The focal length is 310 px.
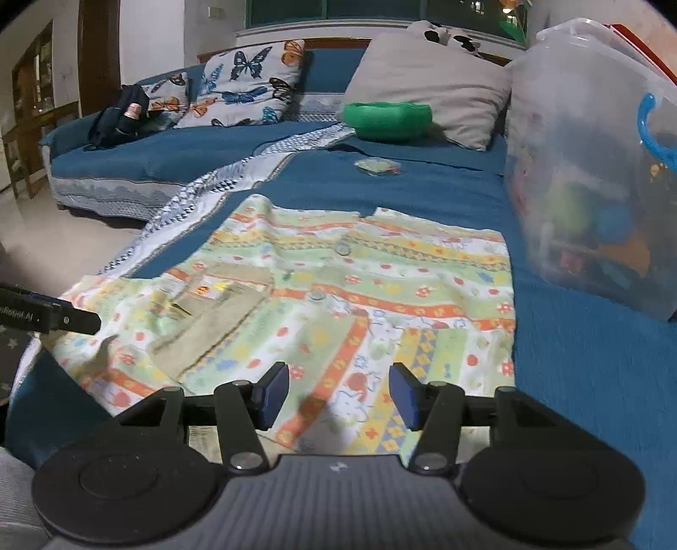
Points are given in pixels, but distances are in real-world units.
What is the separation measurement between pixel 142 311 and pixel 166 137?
49.47 inches

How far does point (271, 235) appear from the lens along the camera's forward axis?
329mm

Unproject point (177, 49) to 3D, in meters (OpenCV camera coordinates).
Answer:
(-1.041, -1.563, 1.358)

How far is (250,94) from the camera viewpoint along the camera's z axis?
1.170 metres

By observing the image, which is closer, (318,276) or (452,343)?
(452,343)

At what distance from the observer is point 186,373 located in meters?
0.176

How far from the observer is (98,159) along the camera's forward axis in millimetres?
981

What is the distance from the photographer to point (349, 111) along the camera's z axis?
2.547 feet

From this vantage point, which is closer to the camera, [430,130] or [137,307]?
[137,307]

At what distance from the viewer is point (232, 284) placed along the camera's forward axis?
263mm

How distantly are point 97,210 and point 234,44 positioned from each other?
1.655 m

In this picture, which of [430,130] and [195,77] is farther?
[195,77]

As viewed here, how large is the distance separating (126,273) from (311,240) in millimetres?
213

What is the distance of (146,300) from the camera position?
0.773 ft

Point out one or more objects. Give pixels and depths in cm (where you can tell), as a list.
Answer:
- clear plastic storage bin (593,178)
- grey pillow (436,80): 86.6 cm
- green bowl-shaped cushion (387,118): 72.6 cm
- small patterned cotton shirt (347,296): 25.2 cm
- blue-covered sofa seat (571,360): 20.0 cm

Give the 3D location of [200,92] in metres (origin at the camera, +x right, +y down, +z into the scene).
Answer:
(-0.721, -1.046, 1.276)

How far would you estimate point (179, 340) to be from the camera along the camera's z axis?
0.195m

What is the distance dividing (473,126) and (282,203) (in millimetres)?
791
